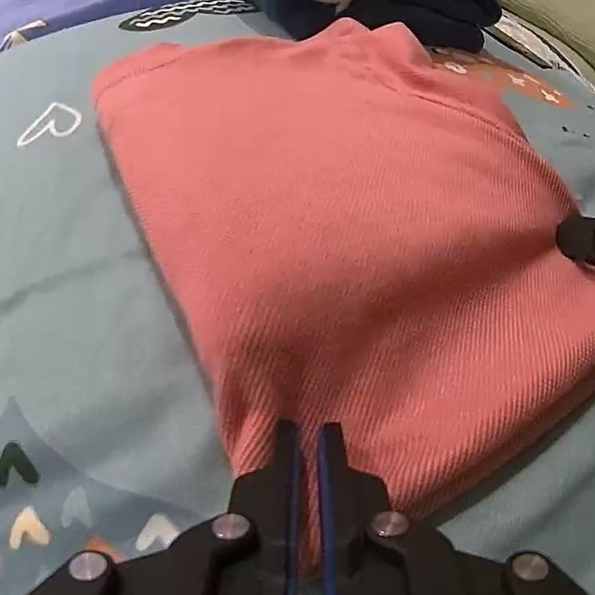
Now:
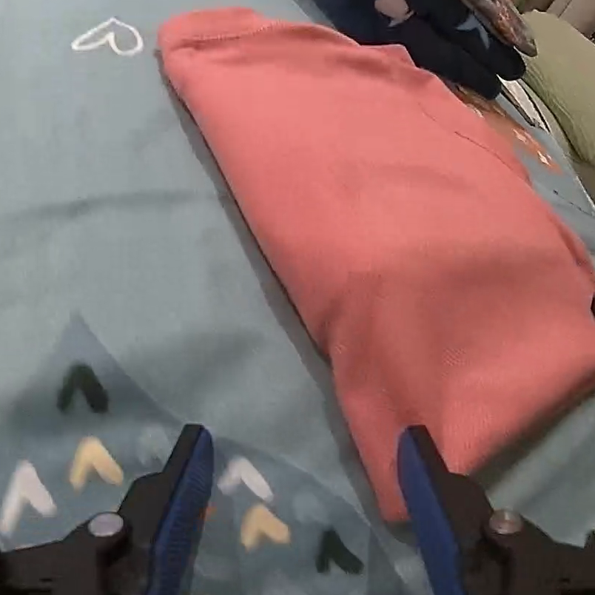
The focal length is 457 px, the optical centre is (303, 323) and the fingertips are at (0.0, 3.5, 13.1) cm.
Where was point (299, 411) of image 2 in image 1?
[217, 459]
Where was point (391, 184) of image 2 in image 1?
[320, 188]
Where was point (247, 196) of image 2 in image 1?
[163, 246]
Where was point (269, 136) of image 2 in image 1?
[185, 175]
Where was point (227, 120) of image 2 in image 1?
[146, 171]
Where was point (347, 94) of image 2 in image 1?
[272, 101]
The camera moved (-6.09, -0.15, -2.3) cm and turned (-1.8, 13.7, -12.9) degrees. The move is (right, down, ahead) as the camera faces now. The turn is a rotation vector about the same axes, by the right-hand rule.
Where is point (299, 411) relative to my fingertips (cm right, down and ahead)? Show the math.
In image 1: (217, 459)
Lens distortion: small
Without the rotation = (217, 459) rotated by (1.8, -13.7, 12.9) degrees = (68, 417)
Disparity in x = 68 - 299 = -231 px
Pixels from centre = 68 - 303 = -235 px
Depth = (focal length * move right - pixels from centre * move ahead) / disparity = (457 * (-6.09) - (-235) * (-2.3)) / (-231) = (-2783.13 - 540.5) / (-231) = -3323.63 / (-231) = 14.4 cm
Right of the camera = (x - centre x) * depth / focal length = (299 - 303) * 14.4 / 457 = -0.1 cm
Down from the camera = (y - centre y) * depth / focal length = (411 - 323) * 14.4 / 457 = 2.8 cm
Offset = (right, down, depth) - fingertips = (-0.1, 2.8, 14.4) - (0.0, 3.5, 13.1) = (-0.1, -0.7, 1.3) cm
Is that point where the fingertips would close? maybe
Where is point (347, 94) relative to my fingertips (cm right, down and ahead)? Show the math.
In image 1: (272, 101)
Lens distortion: significant, but it mostly cancels in the depth
Without the rotation = (272, 101) rotated by (1.8, -13.7, 12.9) degrees = (214, 61)
Disparity in x = 214 - 347 = -133 px
Pixels from centre = 214 - 303 = -89 px
Depth = (focal length * move right - pixels from centre * move ahead) / disparity = (457 * (-6.09) - (-89) * (-2.3)) / (-133) = (-2783.13 - 204.7) / (-133) = -2987.83 / (-133) = 22.5 cm
Right of the camera: about 2.4 cm
Down from the camera: about -12.5 cm
Offset = (right, down, depth) - fingertips = (2.4, -12.5, 22.5) - (0.0, 3.5, 13.1) = (2.4, -16.0, 9.4) cm
Is that point where the fingertips would close? no
